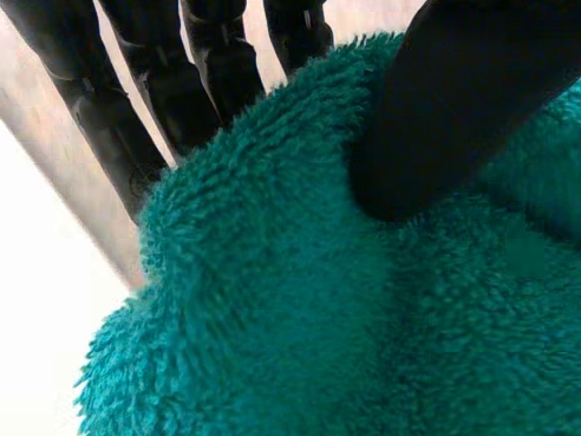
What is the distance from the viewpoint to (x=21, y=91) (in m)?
0.582

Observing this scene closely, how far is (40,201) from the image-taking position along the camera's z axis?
21.30 inches

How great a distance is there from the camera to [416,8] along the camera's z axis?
1.742 feet

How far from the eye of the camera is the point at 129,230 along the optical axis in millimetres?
559

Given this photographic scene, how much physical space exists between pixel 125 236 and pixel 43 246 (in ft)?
0.298

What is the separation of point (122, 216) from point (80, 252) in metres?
0.063

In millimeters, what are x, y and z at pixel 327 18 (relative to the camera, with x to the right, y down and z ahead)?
(43, -233, 543)

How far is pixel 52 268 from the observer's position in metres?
0.509

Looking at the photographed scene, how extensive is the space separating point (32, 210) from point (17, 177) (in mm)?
51

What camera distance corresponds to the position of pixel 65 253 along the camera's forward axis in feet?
1.728

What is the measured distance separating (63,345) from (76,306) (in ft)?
0.142

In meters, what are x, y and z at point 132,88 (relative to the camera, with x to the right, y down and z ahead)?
(-0.193, -0.159, 0.565)

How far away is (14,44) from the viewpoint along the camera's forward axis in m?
0.586

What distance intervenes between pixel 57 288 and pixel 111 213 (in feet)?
0.363

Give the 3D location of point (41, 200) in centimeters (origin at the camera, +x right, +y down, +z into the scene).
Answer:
(-29.6, -2.1, 54.3)

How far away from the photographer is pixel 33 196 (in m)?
0.541

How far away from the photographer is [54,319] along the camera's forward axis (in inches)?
19.05

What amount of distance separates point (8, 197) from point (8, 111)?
0.126 metres
